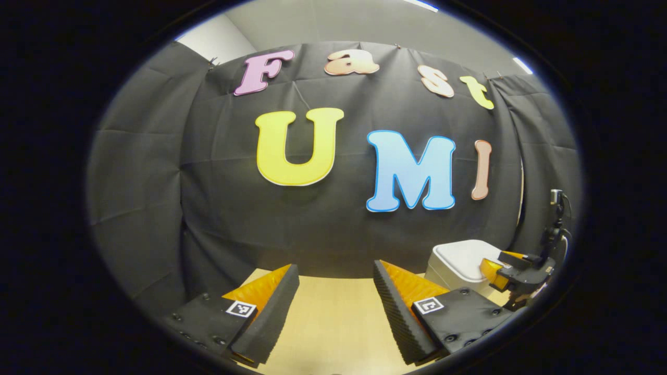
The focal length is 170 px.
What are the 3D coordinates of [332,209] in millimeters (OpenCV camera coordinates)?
(-4, 73, 622)

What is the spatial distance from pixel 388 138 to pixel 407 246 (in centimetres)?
49.4

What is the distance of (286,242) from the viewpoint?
0.642 metres

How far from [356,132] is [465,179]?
53.9 centimetres

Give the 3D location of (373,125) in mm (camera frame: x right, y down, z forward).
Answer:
(157, -298, 595)

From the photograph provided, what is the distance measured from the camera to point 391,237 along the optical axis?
1.995 feet

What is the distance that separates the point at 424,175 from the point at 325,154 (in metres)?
0.392

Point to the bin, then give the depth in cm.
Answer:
(458,260), 29.7 cm

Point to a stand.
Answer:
[555,208]

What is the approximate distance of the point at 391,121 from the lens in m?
0.588

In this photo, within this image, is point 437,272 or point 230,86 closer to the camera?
point 437,272

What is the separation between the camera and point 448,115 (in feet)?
1.854

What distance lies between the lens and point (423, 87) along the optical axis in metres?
0.563

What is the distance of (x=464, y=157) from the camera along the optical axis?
22.29 inches

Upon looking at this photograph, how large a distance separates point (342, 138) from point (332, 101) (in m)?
0.200

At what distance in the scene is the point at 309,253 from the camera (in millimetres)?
640

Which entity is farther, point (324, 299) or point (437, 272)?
point (324, 299)

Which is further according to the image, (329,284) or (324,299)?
(329,284)

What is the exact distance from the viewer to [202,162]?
0.643 m
